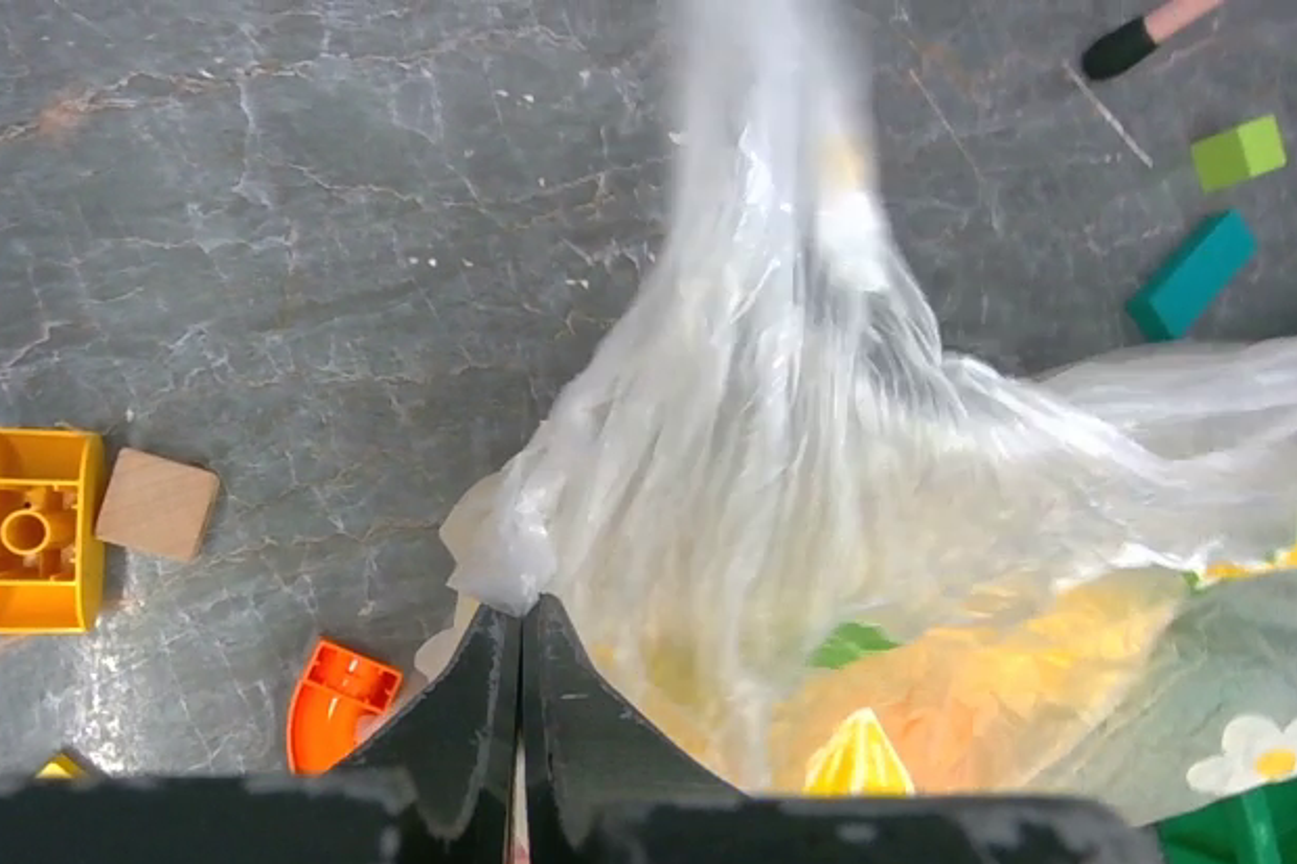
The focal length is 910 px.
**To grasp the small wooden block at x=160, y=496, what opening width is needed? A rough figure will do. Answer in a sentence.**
To grasp the small wooden block at x=160, y=496, the gripper must open about 3cm.

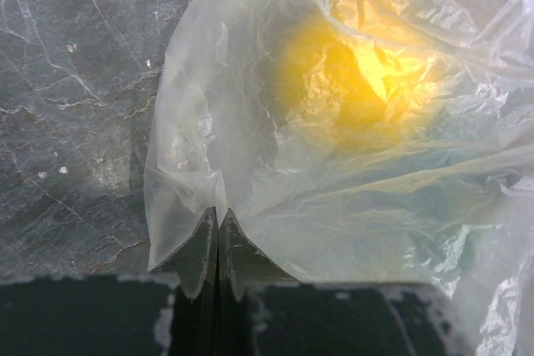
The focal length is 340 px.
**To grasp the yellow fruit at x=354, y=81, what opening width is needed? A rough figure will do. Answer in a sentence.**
To grasp the yellow fruit at x=354, y=81, the gripper must open about 6cm.

